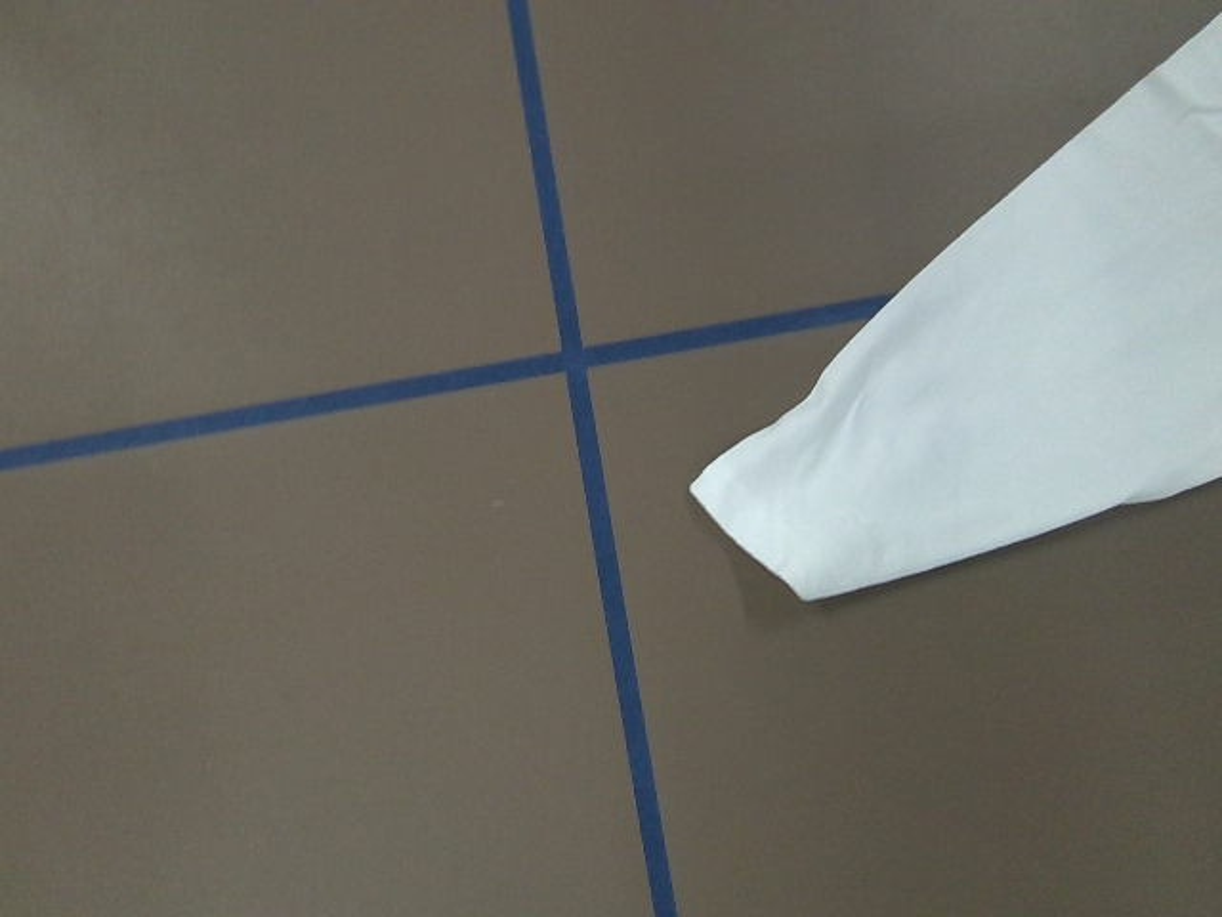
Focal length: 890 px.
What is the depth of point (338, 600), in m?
0.410
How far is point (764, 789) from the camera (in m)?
0.398
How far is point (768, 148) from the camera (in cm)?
42.7
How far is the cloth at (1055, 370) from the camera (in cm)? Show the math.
Actual size ~ 15.0 cm
Endpoints: (949, 247), (1163, 496)
Apparent size = sqrt((1163 - 949)**2 + (496 - 247)**2) = 328 px
Depth = focal length * actual size / apparent size = 890 * 15.0 / 328 = 40.7 cm
